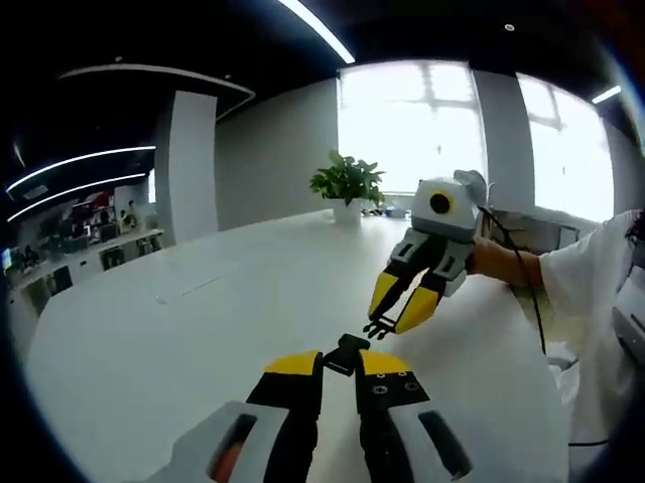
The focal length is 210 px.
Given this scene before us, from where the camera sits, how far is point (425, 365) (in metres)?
0.179

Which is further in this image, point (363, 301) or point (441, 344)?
point (363, 301)

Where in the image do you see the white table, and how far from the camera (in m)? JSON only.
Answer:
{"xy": [182, 332], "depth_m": 0.229}

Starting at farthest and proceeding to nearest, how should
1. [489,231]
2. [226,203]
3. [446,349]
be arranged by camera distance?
[226,203] > [489,231] > [446,349]

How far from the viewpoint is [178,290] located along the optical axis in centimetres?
35.4

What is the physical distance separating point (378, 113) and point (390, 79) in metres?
0.506

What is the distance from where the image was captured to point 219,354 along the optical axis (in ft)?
0.655

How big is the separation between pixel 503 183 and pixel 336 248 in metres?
2.164

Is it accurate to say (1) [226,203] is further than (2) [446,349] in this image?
Yes

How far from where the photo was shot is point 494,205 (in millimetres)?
1740

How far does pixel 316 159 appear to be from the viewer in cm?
247.8

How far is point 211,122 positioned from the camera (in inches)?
89.03

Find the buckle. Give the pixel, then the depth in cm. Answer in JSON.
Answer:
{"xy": [348, 352], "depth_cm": 12.0}

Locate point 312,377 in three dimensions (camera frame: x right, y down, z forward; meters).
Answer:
(-0.008, 0.053, 0.080)

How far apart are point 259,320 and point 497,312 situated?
0.347 metres

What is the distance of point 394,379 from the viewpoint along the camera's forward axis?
2.88 inches

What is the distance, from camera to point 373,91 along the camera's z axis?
2.007 metres

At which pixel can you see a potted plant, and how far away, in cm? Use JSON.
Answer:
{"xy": [348, 182], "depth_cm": 96.0}

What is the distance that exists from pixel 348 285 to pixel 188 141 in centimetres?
298.4

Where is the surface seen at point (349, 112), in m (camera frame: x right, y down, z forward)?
(0.207, -1.754, 2.228)
